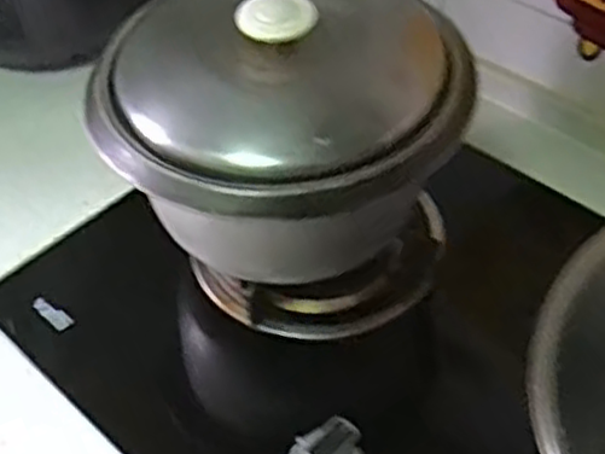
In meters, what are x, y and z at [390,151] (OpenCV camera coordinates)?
(0.058, -0.050, 0.560)

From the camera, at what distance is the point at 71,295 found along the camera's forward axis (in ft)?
2.56

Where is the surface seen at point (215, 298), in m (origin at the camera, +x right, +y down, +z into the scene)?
(-0.074, 0.061, 0.719)

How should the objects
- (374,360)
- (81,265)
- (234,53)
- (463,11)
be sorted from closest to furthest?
(234,53) → (81,265) → (374,360) → (463,11)

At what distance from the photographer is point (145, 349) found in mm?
809

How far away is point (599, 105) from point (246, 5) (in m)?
0.38

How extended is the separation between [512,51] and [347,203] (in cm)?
62.4

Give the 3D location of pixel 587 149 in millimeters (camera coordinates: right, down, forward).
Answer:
(278, -76, 825)

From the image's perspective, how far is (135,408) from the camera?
2.651 ft

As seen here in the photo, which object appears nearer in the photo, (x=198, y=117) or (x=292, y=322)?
(x=198, y=117)

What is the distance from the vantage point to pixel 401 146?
563 millimetres

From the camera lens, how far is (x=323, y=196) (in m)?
0.54

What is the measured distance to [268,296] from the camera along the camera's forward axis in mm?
682

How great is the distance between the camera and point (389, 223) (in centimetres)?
60.2

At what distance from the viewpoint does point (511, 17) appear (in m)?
1.07

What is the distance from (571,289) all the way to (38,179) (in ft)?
1.79

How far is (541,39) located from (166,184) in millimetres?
665

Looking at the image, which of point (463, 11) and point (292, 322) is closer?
point (292, 322)

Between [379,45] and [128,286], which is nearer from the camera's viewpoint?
[379,45]

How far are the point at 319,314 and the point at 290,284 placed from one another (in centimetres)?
5.7

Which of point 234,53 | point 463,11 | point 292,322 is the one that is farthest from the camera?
point 463,11

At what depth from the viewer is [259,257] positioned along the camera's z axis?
623 millimetres

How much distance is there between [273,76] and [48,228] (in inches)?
12.20
